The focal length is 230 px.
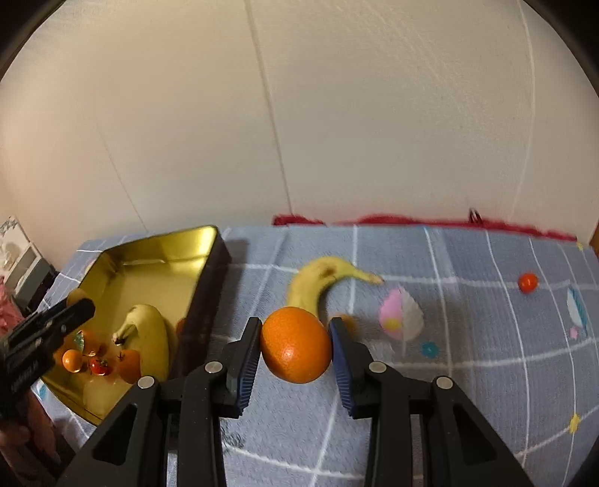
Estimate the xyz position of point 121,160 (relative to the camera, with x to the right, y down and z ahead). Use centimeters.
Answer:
(-37.0, -21.4, 35.4)

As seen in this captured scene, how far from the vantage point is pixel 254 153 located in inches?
12.40

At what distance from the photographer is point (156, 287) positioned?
0.981 ft

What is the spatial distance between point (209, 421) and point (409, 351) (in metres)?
0.190

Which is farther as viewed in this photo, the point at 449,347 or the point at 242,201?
the point at 242,201

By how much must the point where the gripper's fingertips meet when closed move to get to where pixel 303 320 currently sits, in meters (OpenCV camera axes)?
(0.003, -0.008, -0.023)

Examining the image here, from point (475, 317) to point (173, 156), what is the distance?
1.646 feet

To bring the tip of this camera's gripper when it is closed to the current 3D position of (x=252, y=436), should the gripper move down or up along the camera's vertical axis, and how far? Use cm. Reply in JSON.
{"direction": "down", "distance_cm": 11.0}

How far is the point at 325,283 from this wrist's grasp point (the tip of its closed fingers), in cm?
11.4

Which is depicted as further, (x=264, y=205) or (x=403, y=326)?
(x=264, y=205)

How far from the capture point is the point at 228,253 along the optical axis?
12.25 inches

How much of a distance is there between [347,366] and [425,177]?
0.304 meters

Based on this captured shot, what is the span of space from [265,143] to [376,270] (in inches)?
9.10

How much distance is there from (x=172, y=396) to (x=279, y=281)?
0.698ft

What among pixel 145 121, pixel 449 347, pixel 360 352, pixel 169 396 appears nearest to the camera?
pixel 169 396

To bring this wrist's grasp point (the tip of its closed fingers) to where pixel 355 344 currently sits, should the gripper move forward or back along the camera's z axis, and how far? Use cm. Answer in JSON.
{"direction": "back", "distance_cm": 3.7}

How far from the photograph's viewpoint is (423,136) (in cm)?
23.7

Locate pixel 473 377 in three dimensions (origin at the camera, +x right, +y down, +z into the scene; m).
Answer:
(0.165, 0.108, 0.144)

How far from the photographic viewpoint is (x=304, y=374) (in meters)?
0.095

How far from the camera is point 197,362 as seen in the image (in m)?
0.192

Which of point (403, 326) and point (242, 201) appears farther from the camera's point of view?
point (242, 201)

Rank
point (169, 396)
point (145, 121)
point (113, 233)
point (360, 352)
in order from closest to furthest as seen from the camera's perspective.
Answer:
point (169, 396) < point (360, 352) < point (145, 121) < point (113, 233)

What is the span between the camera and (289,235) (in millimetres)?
332

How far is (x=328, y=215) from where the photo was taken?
0.365 metres

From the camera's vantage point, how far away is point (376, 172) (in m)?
0.294

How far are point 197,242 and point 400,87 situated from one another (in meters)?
0.346

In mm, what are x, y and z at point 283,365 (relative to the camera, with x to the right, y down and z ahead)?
(-5, 47, 96)
